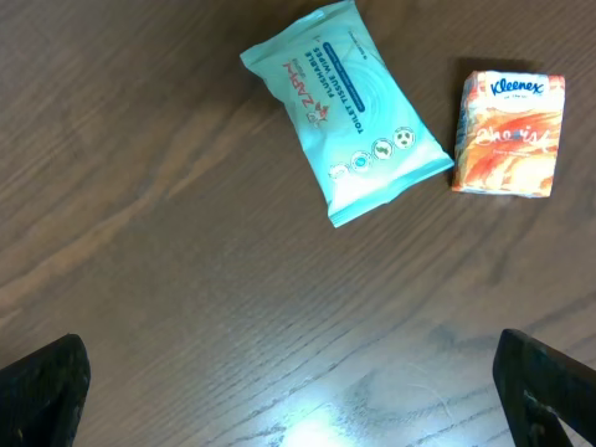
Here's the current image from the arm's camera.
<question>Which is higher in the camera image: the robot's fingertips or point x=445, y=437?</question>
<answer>the robot's fingertips</answer>
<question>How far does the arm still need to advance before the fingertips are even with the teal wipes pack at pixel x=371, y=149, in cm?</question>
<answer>about 17.6 cm</answer>
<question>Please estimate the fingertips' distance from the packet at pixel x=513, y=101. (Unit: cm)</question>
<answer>about 22.6 cm</answer>
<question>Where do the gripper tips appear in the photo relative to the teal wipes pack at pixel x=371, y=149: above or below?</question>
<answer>below</answer>
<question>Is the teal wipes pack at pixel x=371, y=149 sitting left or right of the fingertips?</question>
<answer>right</answer>
